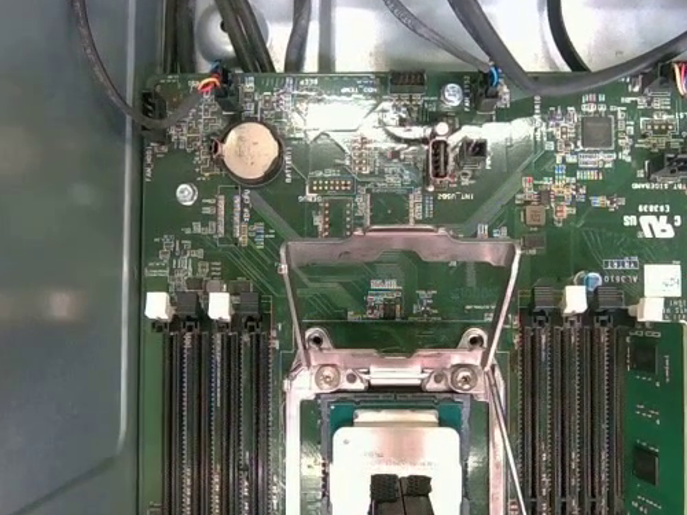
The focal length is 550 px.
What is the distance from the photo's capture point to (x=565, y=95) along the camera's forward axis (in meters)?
0.185

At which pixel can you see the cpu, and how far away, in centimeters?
(395, 436), 17.8 centimeters

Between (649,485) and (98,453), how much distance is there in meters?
0.173

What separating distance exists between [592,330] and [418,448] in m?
0.072

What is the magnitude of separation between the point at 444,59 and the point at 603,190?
0.076 meters

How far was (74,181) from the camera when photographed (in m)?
0.161

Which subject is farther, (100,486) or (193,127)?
(193,127)

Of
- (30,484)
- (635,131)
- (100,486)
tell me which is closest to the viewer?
(30,484)

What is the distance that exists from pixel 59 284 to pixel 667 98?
20.8 centimetres

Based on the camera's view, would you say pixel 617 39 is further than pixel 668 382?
Yes

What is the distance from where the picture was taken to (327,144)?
0.646 ft

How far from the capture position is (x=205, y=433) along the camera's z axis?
0.613ft

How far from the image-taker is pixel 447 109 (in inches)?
7.71

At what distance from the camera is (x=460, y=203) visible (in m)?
0.192

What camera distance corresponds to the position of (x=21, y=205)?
0.446 ft

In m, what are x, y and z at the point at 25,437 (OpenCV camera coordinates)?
(-0.079, 0.045, 0.136)

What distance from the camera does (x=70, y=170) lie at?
15.9 cm

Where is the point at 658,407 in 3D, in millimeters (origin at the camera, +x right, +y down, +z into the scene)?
(97, 46, 160)
